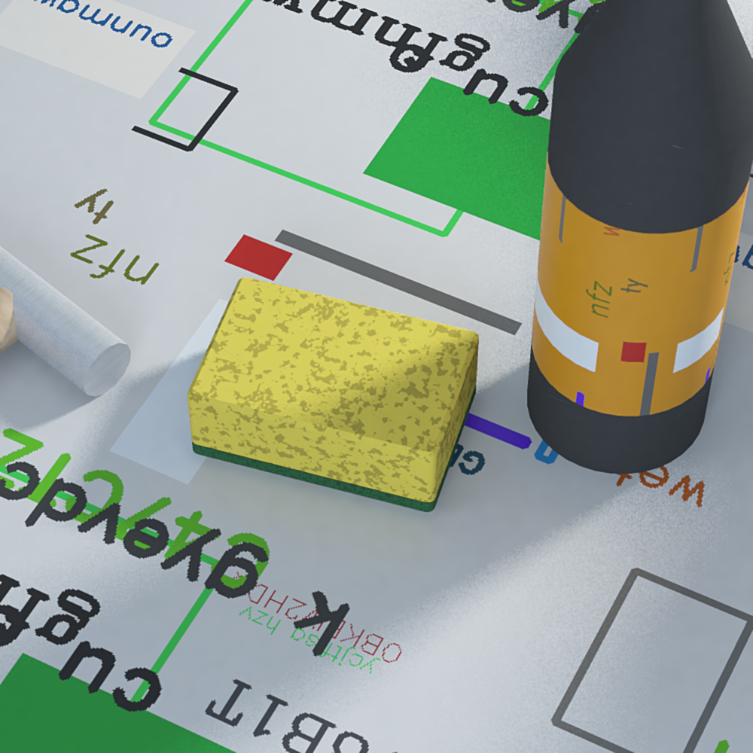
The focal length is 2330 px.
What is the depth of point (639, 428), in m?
0.943
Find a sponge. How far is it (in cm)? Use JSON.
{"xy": [334, 393], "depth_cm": 94.3}
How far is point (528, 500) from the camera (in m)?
0.959
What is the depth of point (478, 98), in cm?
110.2
